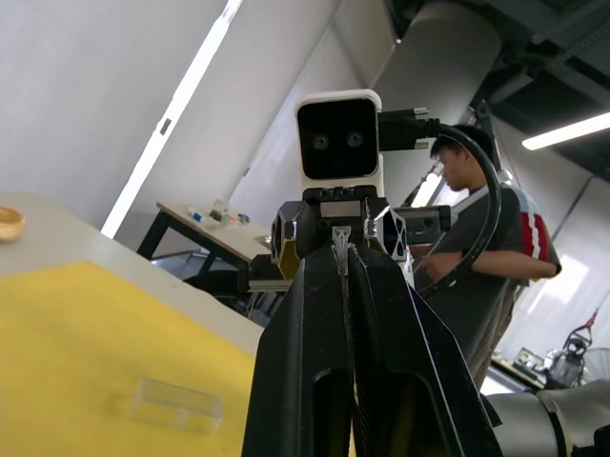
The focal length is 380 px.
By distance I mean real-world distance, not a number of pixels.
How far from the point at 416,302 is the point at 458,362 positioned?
0.50 inches

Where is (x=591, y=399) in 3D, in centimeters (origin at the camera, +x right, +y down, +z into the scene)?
(24.3, 14.9, 30.6)

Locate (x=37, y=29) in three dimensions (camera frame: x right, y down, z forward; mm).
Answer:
(-598, -437, 837)

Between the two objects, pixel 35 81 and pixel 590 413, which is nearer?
pixel 590 413

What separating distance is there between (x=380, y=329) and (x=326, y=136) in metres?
0.152

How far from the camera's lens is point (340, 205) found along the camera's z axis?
0.191m

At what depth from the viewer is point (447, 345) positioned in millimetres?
63

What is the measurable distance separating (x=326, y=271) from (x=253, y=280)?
0.379ft

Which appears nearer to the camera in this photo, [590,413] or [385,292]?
[385,292]

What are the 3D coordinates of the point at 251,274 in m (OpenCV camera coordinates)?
(-0.026, 0.026, 0.187)

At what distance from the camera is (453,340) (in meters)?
0.064

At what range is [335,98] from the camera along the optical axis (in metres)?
0.192

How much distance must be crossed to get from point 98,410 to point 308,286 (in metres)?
0.366

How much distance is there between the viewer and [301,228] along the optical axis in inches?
5.07

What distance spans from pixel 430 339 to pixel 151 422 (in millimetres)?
379

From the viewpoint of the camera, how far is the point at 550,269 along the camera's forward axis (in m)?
1.060

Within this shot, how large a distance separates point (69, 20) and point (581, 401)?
1167mm

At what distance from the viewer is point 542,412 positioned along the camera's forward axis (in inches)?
12.51

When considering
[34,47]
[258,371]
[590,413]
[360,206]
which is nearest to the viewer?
[258,371]

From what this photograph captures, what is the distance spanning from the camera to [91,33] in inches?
37.31

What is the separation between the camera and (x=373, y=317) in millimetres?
64

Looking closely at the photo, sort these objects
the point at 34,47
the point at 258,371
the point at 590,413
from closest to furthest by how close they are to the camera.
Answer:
the point at 258,371, the point at 590,413, the point at 34,47
